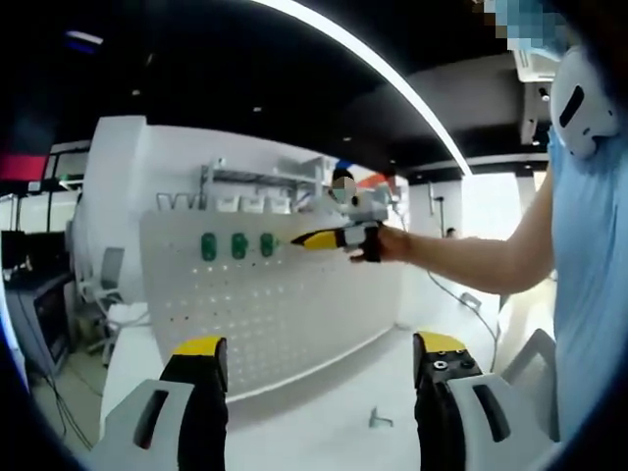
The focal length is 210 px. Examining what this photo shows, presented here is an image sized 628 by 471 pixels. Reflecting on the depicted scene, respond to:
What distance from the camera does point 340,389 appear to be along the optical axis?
0.36 metres

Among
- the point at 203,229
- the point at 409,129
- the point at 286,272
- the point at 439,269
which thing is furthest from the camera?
the point at 409,129

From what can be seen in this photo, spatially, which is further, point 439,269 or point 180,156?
point 180,156

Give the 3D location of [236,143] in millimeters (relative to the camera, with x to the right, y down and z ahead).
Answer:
(-1163, -1391, 2656)

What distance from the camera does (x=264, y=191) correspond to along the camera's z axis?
116.62 inches

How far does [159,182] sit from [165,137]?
2.037 feet

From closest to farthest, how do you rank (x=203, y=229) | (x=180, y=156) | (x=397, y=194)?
1. (x=203, y=229)
2. (x=180, y=156)
3. (x=397, y=194)

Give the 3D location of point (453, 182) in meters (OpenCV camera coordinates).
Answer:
(3.754, -1.570, 4.671)

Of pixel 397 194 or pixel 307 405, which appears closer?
pixel 307 405

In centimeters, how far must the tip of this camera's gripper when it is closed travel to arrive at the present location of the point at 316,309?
32.9

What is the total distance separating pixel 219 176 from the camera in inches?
89.15

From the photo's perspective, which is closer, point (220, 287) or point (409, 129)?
point (220, 287)

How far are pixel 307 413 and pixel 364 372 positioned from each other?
7.30 inches

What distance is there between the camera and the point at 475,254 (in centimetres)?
25.9

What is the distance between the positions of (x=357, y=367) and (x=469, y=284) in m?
0.34

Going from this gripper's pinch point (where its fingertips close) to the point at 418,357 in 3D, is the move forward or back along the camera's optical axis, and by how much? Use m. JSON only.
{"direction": "back", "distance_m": 0.037}

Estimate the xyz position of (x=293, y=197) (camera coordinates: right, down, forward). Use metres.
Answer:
(-0.366, -0.661, 3.266)

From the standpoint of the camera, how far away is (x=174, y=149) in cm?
208.1

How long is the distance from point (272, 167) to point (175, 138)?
1.56 metres

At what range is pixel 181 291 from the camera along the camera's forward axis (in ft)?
0.87

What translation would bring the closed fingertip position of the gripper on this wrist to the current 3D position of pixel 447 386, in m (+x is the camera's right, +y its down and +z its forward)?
(0.052, 0.005, -0.072)

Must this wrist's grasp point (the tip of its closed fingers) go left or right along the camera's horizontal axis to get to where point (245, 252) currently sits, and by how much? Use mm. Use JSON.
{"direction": "left", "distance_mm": 116}

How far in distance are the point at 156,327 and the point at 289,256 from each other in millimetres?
276

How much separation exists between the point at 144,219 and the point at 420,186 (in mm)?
6085

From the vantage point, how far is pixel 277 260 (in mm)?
374

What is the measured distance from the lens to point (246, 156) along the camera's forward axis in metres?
2.77

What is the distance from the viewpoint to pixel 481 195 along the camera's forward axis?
402.7 centimetres
